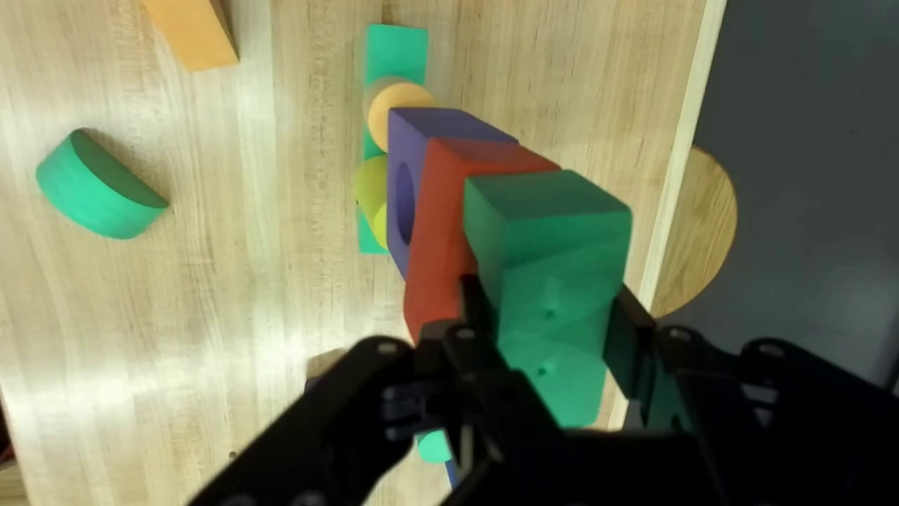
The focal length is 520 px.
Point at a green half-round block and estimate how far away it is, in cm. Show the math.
Pixel: (98, 194)
Endpoints: (73, 221), (121, 163)
Apparent size = √((121 - 73)² + (221 - 163)²) = 75 px
Physical size ≈ 5.3 cm
Depth = focal length · physical size / apparent size = 520 · 5.3 / 75 = 36.7 cm
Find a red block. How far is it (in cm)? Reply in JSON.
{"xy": [460, 159], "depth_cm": 16.7}
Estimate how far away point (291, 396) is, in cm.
48.7
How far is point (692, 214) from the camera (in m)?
0.909
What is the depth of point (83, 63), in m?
0.360
